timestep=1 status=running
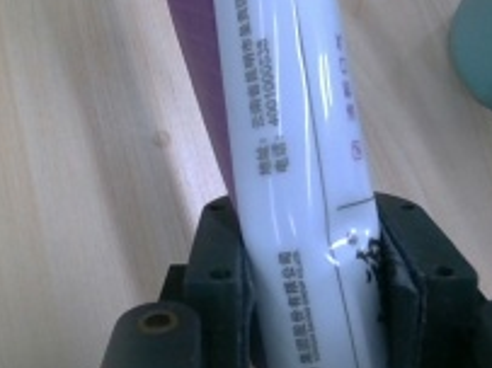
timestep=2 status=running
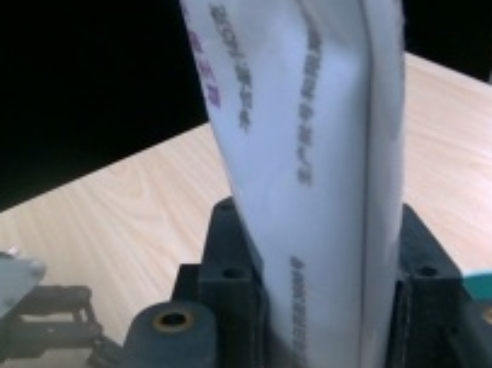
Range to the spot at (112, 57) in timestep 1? It's about 18.8 centimetres away.
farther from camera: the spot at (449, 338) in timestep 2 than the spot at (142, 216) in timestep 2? nope
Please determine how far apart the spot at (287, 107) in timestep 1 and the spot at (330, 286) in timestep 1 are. I'd say 2.8 centimetres.
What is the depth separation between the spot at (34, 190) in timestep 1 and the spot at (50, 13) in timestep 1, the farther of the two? The spot at (50, 13) in timestep 1 is 2.8 centimetres farther back.
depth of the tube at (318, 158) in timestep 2 6.0 centimetres.
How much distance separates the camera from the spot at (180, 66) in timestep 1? The camera is 19.0 centimetres from the spot at (180, 66) in timestep 1.
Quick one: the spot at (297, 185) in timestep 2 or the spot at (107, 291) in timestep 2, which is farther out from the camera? The farther one is the spot at (107, 291) in timestep 2.
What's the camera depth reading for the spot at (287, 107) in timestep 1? 7.3 centimetres.
